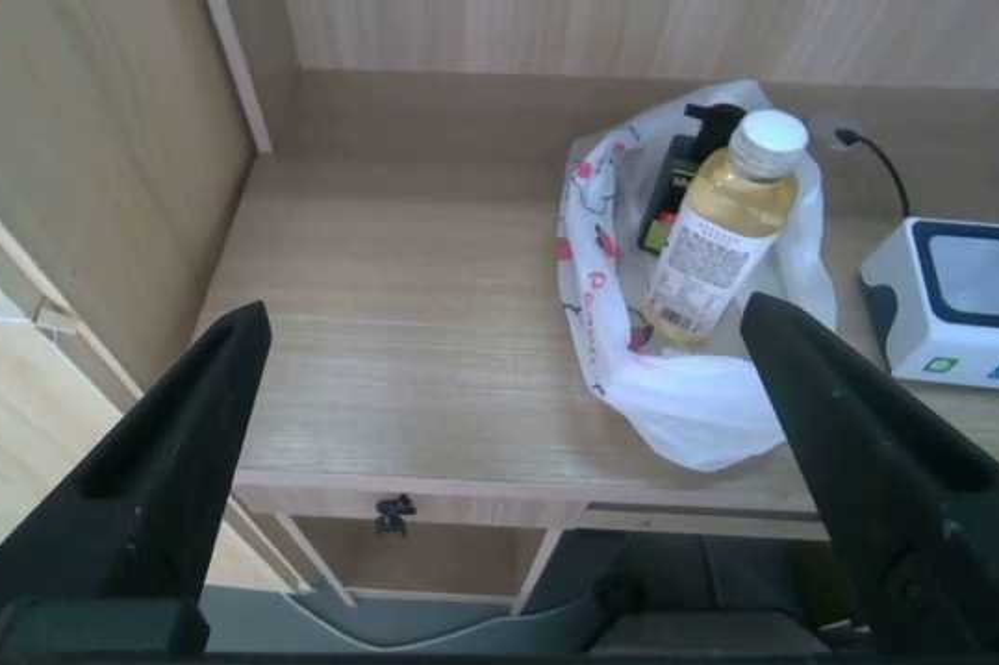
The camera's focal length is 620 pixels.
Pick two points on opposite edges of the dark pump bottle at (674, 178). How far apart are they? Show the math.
Actual size: about 12.5 cm
Edge pixels: (638, 242), (718, 105)
Apparent size = sqrt((718 - 638)^2 + (242 - 105)^2) = 159 px
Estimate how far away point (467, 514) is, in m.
0.511
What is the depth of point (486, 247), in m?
0.524
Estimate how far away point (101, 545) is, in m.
0.075
